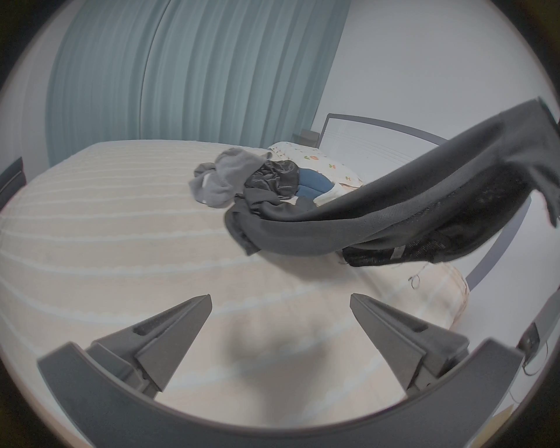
Give me the depth of pixel <212, 116>. Use centimetres.
111.8
How far into the scene is pixel <154, 264>, counting from the camera? Use centimetres.
18.9
Estimate how far from the lens pixel <338, 112> is. Use centimetres.
106.4
How far do you reckon pixel <216, 134> is from pixel <172, 141>? Use centimetres.
45.8
So how far away from us is pixel <411, 290> in this picture? Use centimetres.
27.3
Depth of pixel <216, 134> from the viewer? Use centimetres.
122.7
